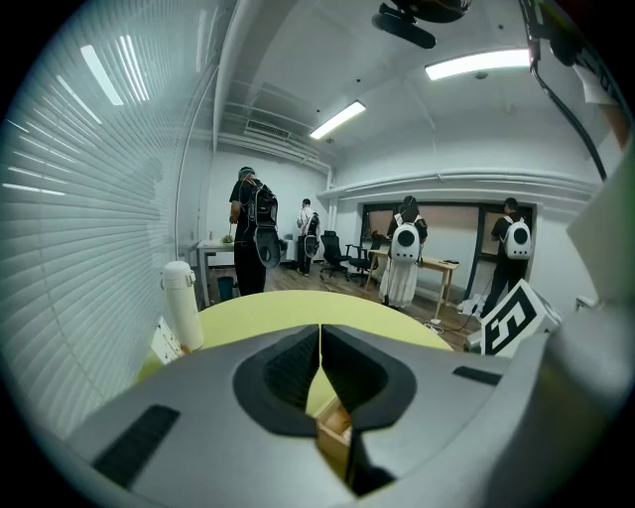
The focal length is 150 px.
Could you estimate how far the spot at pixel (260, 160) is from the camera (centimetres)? Its depth is about 297.4 centimetres.
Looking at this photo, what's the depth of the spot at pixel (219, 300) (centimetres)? I'd estimate 169.6 centimetres.
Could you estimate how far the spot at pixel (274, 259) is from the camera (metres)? Approximately 1.579 metres.
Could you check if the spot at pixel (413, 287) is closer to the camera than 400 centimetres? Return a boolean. True
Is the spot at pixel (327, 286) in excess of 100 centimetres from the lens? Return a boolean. True
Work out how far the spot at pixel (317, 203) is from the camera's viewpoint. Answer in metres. Depth: 4.083 metres.
